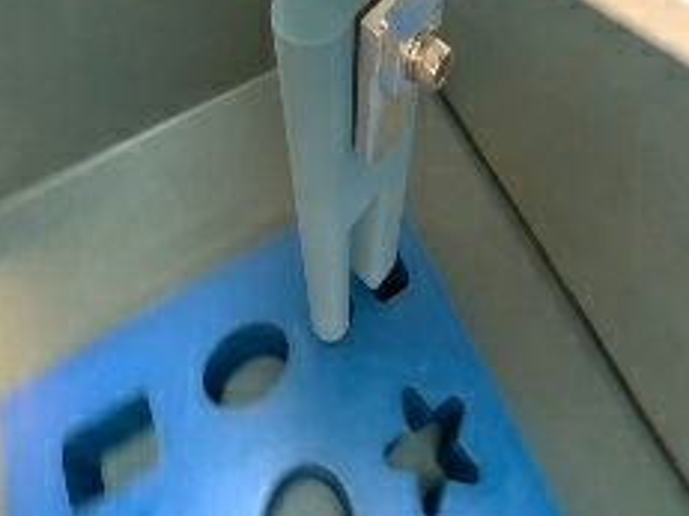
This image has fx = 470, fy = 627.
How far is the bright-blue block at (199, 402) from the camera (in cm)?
24.1
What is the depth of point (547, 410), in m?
0.287
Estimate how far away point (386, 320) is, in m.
0.257
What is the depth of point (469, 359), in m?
0.249
